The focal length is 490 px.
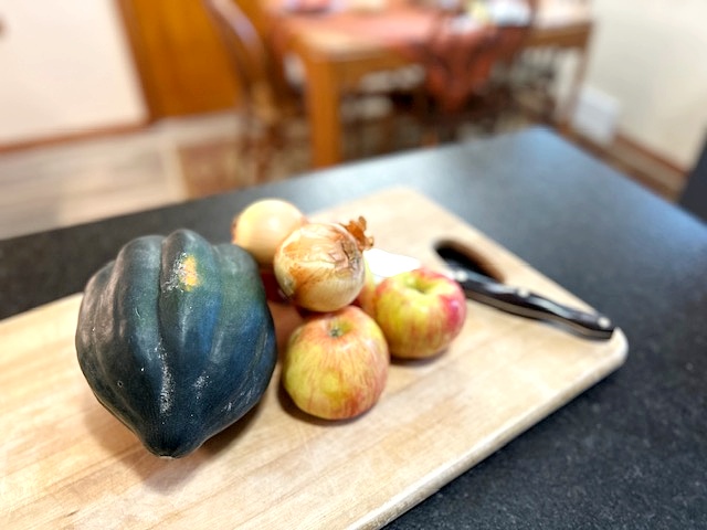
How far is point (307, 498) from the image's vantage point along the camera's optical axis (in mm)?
437

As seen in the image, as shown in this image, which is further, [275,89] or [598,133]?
[598,133]

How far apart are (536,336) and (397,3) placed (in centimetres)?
205

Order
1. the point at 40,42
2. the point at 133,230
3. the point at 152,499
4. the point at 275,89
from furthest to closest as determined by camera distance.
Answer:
the point at 40,42, the point at 275,89, the point at 133,230, the point at 152,499

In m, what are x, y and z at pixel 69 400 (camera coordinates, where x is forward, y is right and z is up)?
(0.52, -0.30, -0.14)

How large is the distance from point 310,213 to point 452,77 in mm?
1270

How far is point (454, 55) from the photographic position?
5.82 ft

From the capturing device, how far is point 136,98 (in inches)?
107

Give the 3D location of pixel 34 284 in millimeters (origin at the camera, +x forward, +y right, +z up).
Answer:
(691, -450, -27)

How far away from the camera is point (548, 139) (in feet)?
3.46

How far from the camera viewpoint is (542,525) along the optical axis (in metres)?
0.45

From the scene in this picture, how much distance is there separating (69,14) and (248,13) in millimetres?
888

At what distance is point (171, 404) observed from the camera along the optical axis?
0.39 metres

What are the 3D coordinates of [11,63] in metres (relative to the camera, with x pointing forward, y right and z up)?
(2.38, -1.66, 0.98)

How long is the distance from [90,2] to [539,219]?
254cm

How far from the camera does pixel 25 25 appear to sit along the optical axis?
2.33m

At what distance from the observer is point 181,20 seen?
2.62 m

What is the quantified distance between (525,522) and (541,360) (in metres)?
0.19

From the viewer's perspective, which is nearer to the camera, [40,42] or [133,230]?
[133,230]

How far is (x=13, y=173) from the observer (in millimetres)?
2418

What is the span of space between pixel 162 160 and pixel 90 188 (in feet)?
1.27

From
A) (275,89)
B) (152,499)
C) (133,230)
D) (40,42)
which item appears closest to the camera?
(152,499)

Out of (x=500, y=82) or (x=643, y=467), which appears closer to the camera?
(x=643, y=467)
